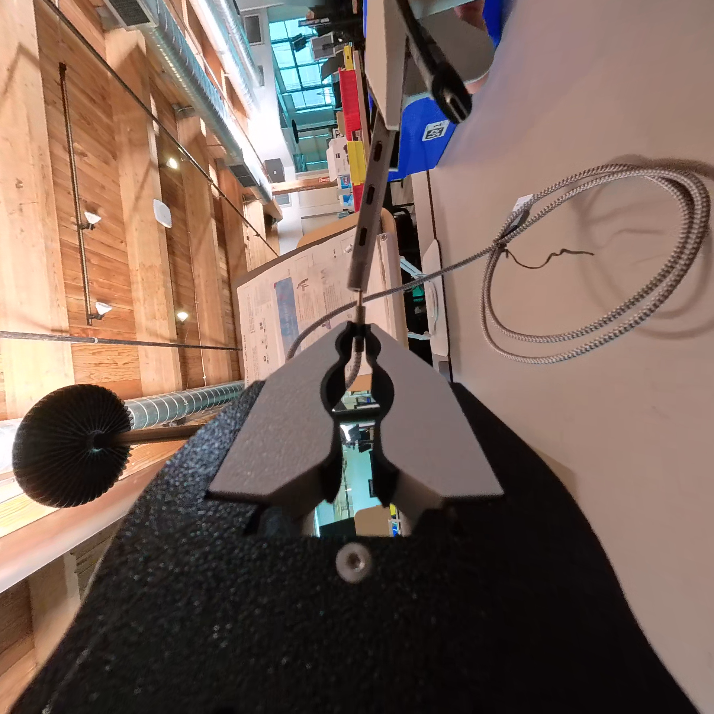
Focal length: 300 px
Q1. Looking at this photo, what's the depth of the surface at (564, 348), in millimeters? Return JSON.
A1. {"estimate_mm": 230}

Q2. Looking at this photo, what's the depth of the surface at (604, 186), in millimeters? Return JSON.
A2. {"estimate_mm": 176}

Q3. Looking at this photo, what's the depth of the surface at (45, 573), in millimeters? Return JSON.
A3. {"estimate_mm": 2094}

